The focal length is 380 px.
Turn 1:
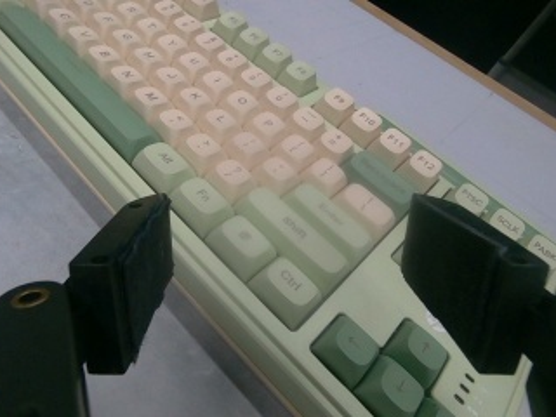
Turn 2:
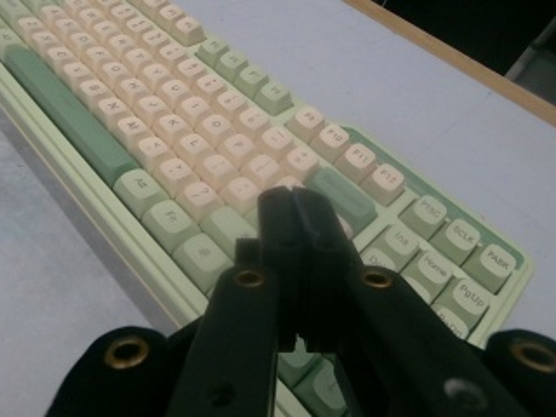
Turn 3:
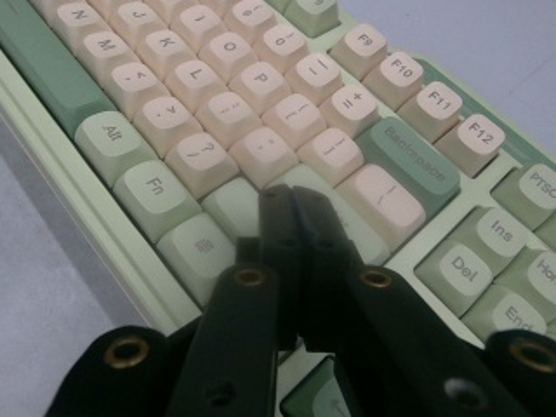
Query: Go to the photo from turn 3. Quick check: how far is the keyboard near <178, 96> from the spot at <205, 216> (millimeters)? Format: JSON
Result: {"estimate_mm": 50}
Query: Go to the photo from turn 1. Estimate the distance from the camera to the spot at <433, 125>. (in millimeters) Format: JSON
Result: {"estimate_mm": 304}
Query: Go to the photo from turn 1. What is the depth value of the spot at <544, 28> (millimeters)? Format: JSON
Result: {"estimate_mm": 1324}
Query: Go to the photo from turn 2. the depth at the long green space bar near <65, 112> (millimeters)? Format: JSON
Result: {"estimate_mm": 191}
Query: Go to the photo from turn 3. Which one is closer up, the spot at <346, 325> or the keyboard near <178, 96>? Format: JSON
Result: {"estimate": "spot at <346, 325>"}
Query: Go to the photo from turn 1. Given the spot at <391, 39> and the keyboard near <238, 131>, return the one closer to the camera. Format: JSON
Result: {"estimate": "keyboard near <238, 131>"}
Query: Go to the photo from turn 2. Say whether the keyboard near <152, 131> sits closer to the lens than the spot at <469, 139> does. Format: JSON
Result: {"estimate": true}
